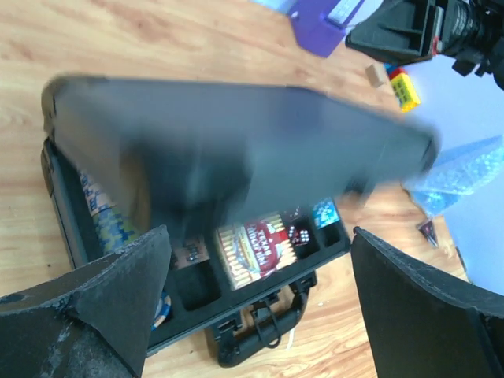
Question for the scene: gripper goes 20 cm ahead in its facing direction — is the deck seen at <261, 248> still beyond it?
Nope

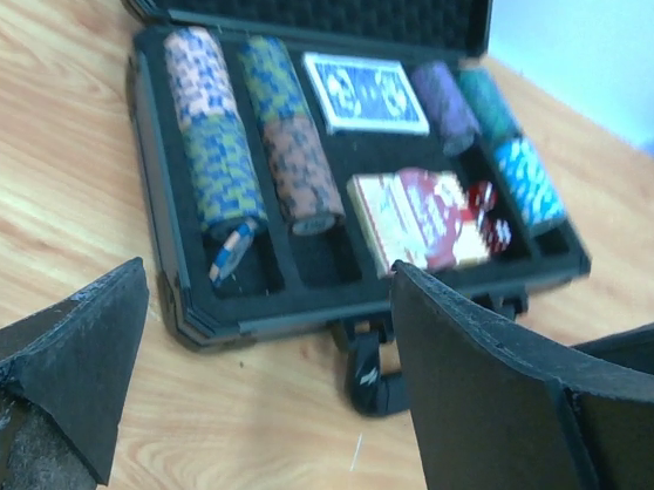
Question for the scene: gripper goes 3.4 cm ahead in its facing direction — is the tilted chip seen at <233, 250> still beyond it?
Yep

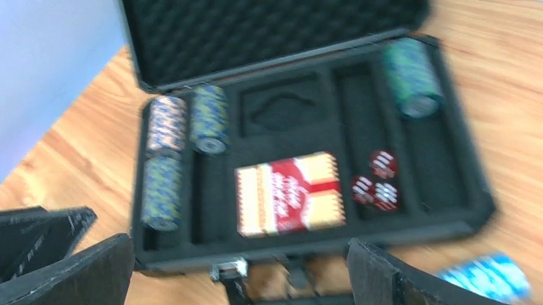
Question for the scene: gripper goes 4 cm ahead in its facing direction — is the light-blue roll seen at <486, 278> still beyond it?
Yep

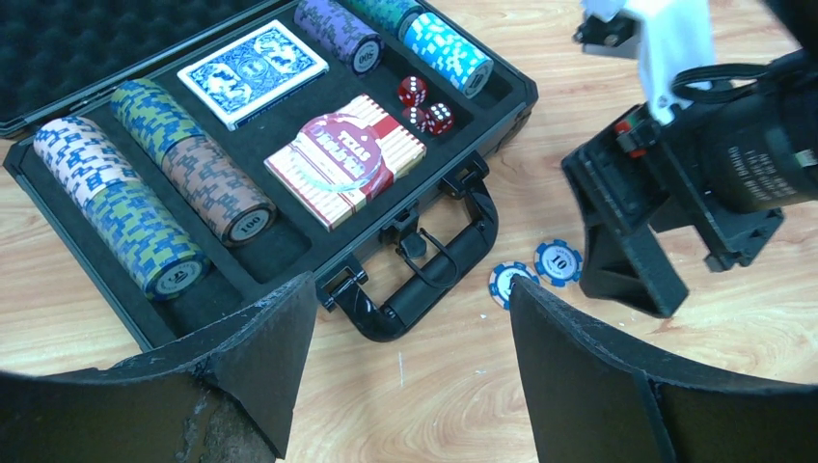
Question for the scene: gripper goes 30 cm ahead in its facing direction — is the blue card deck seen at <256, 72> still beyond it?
Nope

